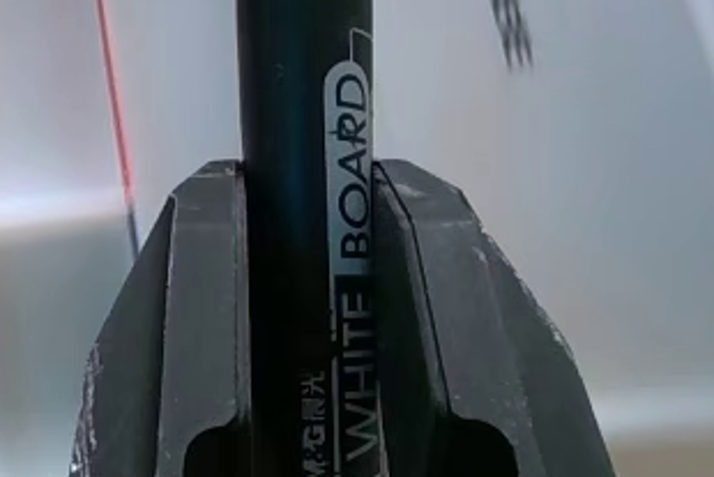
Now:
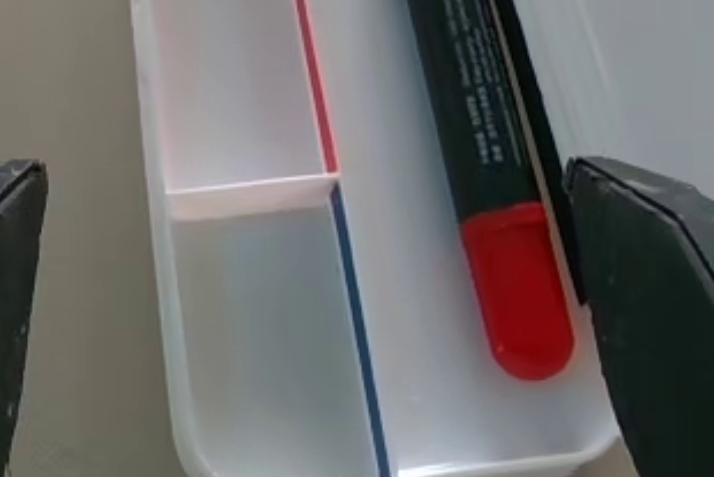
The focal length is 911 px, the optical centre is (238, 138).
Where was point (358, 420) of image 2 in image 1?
hidden
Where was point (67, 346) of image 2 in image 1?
out of view
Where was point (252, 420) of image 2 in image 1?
[42, 437]
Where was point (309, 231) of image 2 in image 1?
[103, 248]
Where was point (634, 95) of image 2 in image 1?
[408, 130]
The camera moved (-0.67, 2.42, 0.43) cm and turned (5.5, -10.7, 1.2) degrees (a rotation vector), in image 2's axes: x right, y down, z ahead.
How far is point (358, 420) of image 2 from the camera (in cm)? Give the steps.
Match in image 1: hidden, so can't triangulate
Estimated depth ≈ 18.1 cm
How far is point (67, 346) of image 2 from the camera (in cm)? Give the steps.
Match in image 1: out of view, so can't triangulate
Estimated depth ≈ 18.8 cm
